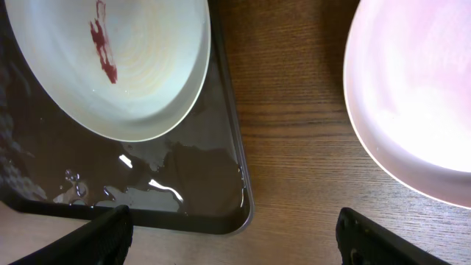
Query: lateral delta fingertips to the black wet tray at (74, 173)
A) left: 8 inches
B) right: 8 inches
Result: A
Query: Depth reading at the black wet tray at (74, 173)?
A) 12 inches
B) 6 inches
C) 3 inches
Result: A
